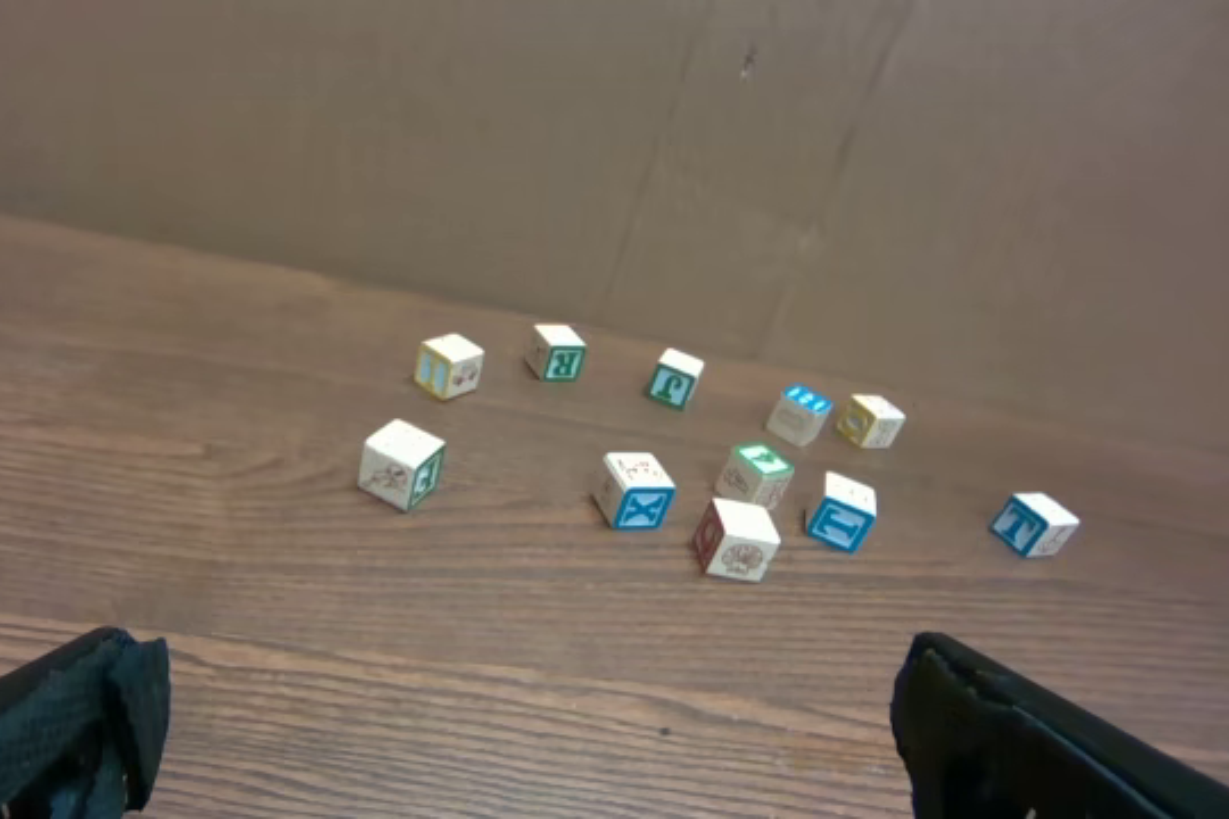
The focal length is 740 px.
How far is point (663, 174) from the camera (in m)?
0.58
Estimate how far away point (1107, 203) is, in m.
0.60
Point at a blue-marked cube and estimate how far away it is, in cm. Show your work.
Position in the image: (1036, 524)
Edge pixels: (1014, 550), (1053, 500)
Apparent size = sqrt((1053 - 1014)^2 + (550 - 500)^2) = 63 px
Real size ≈ 4.1 cm
Depth = focal length * real size / apparent size = 740 * 4.1 / 63 = 48.2 cm
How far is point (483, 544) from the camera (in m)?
0.36
